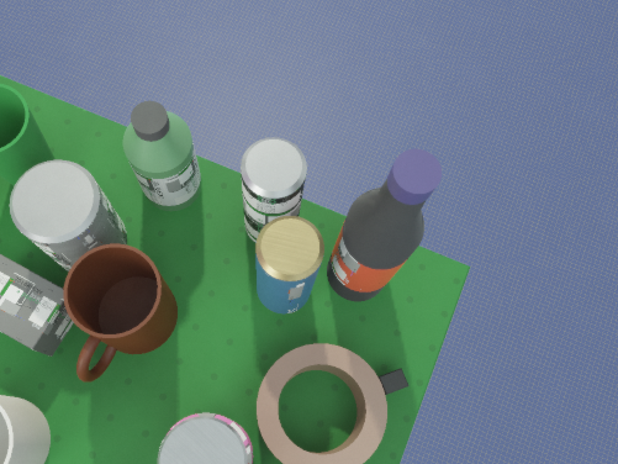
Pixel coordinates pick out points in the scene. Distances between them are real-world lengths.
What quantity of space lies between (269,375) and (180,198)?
195mm

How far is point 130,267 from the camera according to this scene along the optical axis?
52.6 centimetres

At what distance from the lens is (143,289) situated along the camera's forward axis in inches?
21.85

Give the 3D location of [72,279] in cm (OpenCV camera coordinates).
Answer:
(-19.5, 3.9, 46.4)

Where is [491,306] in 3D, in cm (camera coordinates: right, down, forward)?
(48.1, 20.1, 156.5)

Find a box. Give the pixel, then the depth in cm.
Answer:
(17, 304), 49.5 cm

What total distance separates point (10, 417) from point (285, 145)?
0.309m

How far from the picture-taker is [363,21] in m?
1.832

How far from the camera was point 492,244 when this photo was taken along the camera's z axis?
5.329 ft

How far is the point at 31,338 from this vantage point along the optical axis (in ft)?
1.593

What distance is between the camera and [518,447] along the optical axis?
4.751ft

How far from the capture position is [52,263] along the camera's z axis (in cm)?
56.0

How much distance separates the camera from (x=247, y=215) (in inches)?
20.83

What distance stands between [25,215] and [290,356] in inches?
9.85
